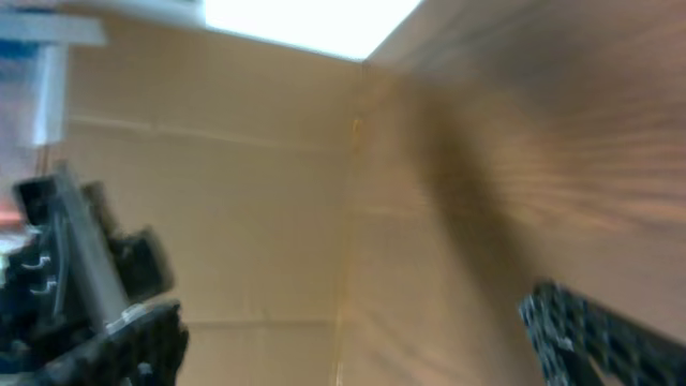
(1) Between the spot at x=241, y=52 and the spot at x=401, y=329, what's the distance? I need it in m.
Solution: Around 0.647 m
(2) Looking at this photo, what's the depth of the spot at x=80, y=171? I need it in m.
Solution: Around 0.692 m
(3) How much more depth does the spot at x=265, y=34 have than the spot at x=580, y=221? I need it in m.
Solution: Around 0.492 m
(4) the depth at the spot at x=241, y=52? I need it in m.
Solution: Around 0.762 m
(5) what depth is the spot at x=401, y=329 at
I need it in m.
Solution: Around 0.540 m
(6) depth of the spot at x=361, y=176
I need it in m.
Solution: Around 0.778 m
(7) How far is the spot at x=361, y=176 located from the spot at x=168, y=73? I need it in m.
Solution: Around 0.464 m
